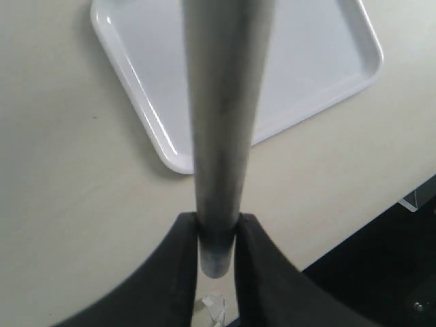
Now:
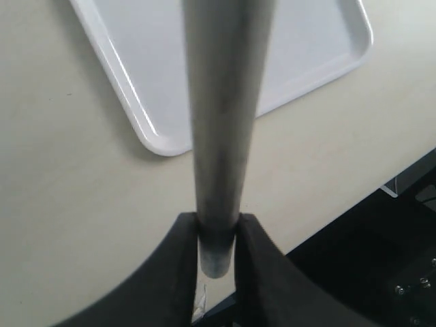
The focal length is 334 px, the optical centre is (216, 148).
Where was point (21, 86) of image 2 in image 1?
[53, 112]
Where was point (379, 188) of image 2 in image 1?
[397, 202]
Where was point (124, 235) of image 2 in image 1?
[146, 250]
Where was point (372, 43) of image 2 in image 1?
[383, 62]
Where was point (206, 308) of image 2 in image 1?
[225, 323]
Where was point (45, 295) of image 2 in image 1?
[73, 308]
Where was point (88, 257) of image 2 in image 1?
[113, 271]
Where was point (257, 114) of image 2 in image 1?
[272, 133]
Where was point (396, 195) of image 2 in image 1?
[415, 209]
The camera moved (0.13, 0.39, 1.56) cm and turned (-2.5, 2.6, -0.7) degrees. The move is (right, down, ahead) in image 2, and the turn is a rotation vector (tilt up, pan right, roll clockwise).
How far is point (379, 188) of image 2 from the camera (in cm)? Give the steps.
Match in image 1: (397, 202)
Lens distortion: small
Without the rotation = (397, 202) rotated by (2.5, -2.6, 0.7) degrees = (376, 188)
Disparity in x = 376 − 379 = -3 px, too small to triangulate
Depth ≈ 37.4 cm
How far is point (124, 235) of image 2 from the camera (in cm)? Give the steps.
Match in image 1: (146, 250)
Lens distortion: small
Without the rotation = (146, 250) rotated by (2.5, -2.6, 0.7) degrees = (130, 234)
Disparity in x = 130 − 124 = 6 px, too small to triangulate
Depth ≈ 32.1 cm
